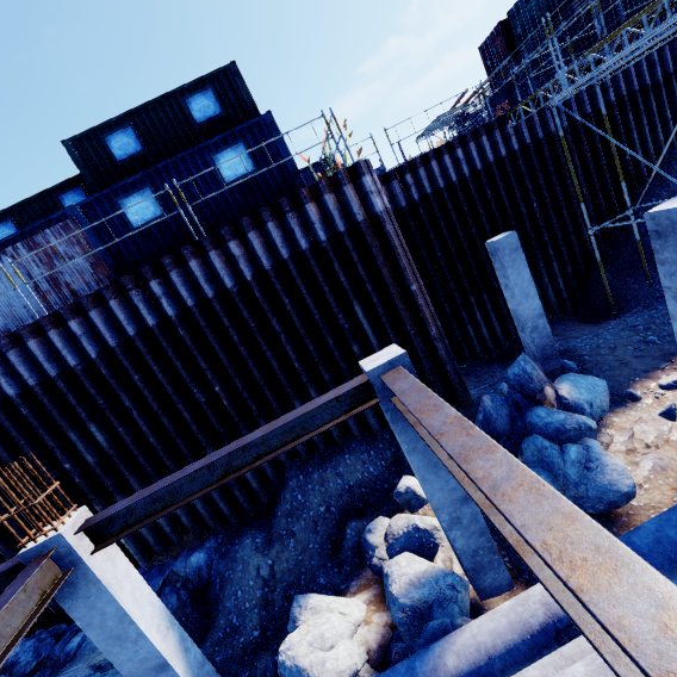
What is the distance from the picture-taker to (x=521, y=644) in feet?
14.5

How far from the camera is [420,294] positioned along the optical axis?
9.84 m

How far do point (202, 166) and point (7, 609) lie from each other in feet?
33.9

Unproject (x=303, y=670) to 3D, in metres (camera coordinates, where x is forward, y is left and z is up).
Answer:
(5.54, 0.52, -5.00)

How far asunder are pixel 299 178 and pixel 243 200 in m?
1.75

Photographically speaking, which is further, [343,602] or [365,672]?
[343,602]

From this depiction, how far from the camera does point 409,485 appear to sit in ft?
26.1

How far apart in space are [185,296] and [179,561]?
6.56 m

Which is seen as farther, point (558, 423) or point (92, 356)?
point (92, 356)

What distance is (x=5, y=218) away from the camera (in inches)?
592

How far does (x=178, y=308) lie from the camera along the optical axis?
9.23 metres

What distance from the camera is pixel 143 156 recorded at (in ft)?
43.0

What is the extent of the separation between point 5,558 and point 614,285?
2047cm

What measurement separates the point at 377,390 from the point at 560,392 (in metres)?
5.45

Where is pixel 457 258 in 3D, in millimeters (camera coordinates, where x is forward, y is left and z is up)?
(13850, -4347, 2905)

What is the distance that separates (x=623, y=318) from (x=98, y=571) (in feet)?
49.4

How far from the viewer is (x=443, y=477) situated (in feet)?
17.9

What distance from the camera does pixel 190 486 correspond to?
5291mm

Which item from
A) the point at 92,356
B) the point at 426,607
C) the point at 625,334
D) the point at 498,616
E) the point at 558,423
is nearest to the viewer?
the point at 498,616

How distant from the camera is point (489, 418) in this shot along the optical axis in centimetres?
839

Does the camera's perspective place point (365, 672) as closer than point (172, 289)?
Yes

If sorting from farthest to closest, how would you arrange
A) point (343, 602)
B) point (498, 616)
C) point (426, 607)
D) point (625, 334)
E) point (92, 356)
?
point (625, 334) > point (92, 356) > point (343, 602) > point (426, 607) > point (498, 616)

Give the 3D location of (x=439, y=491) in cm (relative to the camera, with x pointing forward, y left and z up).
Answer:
(547, -150, -226)
